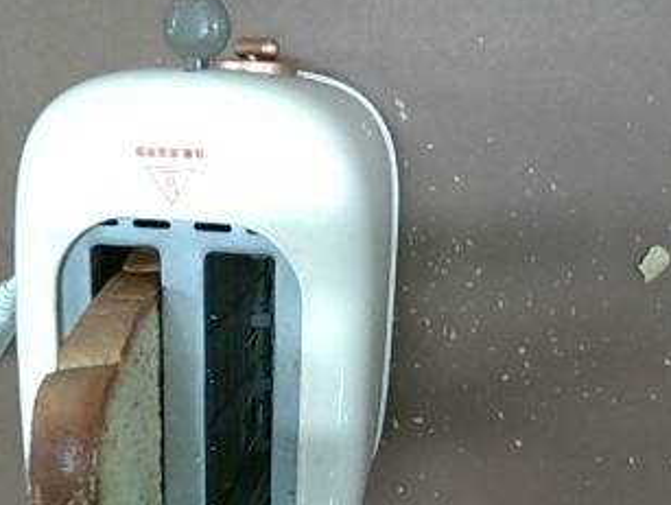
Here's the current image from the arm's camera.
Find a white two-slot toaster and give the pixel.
(210, 167)
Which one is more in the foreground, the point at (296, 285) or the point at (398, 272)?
The point at (296, 285).
